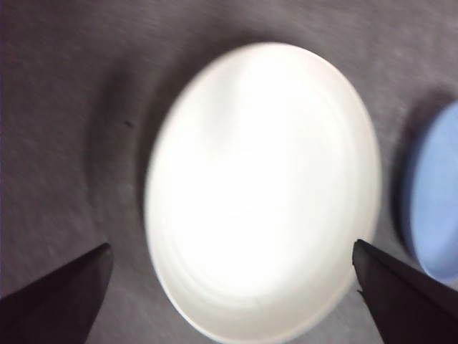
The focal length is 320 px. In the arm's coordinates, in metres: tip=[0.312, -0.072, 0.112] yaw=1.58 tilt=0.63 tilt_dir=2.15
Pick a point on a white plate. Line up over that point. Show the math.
White plate: pixel (262, 193)
Where the gripper would land: (164, 218)
Offset right in the picture ≈ 0.080 m
Offset up in the picture ≈ 0.009 m
Picture right, in the arm's axes = (cos(yaw), sin(yaw)) = (cos(1.58), sin(1.58)) = (-0.009, 1.000)
Picture up, in the arm's axes = (-sin(yaw), cos(yaw)) = (-1.000, -0.009)
Move = offset right * picture right + offset up * picture up = 0.080 * (-0.009, 1.000) + 0.009 * (-1.000, -0.009) = (-0.010, 0.080) m
Goal = tip + move = (0.312, -0.072) + (-0.010, 0.080) = (0.302, 0.008) m
Distance to move = sqrt((-0.010)^2 + 0.080^2) = 0.081 m
Lined up already (within 0.02 m)? 0.081 >= 0.02, so no
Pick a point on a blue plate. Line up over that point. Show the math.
Blue plate: pixel (430, 208)
Where the gripper would land: (164, 218)
Offset right in the picture ≈ 0.315 m
Offset up in the picture ≈ -0.021 m (measured in the arm's xy plane; from this camera angle, the point appears above the landing spot)
Picture right, in the arm's axes = (cos(yaw), sin(yaw)) = (cos(1.58), sin(1.58)) = (-0.009, 1.000)
Picture up, in the arm's axes = (-sin(yaw), cos(yaw)) = (-1.000, -0.009)
Move = offset right * picture right + offset up * picture up = 0.315 * (-0.009, 1.000) + (-0.021) * (-1.000, -0.009) = (0.018, 0.315) m
Goal = tip + move = (0.312, -0.072) + (0.018, 0.315) = (0.330, 0.243) m
Distance to move = sqrt(0.018^2 + 0.315^2) = 0.316 m
Lined up already (within 0.02 m)? 0.316 >= 0.02, so no
